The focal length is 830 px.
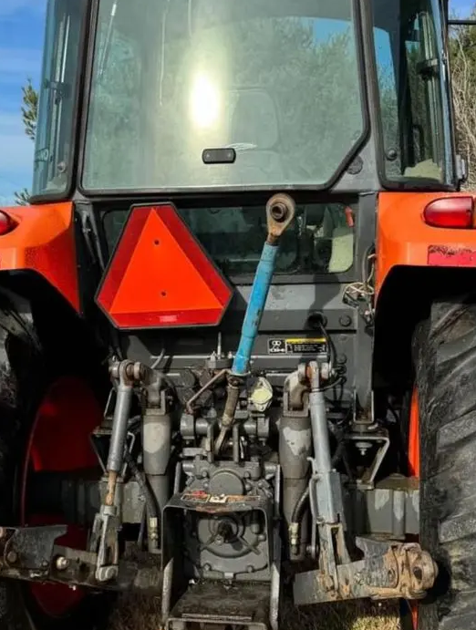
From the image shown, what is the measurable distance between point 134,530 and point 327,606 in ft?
3.92

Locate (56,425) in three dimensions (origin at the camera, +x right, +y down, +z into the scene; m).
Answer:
(-0.74, 0.45, 3.34)

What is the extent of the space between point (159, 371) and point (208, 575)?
76 centimetres

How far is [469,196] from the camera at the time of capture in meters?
2.39

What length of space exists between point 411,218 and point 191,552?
4.25ft

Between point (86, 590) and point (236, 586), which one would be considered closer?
point (236, 586)

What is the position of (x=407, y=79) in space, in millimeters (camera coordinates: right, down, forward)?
(609, -841, 3109)

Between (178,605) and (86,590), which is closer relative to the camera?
(178,605)

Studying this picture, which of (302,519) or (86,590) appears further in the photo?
(86,590)

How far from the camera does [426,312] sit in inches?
106

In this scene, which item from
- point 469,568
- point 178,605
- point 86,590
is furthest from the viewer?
point 86,590

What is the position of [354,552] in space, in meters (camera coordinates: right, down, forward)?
(0.39, 0.80, 2.71)

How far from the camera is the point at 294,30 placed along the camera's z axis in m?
2.96

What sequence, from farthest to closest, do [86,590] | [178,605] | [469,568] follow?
[86,590]
[178,605]
[469,568]

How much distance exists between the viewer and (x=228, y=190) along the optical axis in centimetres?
285

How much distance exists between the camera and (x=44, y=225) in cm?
274

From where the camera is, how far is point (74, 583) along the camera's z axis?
2307mm

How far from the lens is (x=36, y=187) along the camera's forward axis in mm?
3375

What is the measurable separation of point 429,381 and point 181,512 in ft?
3.02

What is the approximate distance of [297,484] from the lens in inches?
104

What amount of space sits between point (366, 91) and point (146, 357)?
122cm

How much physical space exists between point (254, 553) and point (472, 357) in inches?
39.0

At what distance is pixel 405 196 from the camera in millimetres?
2756
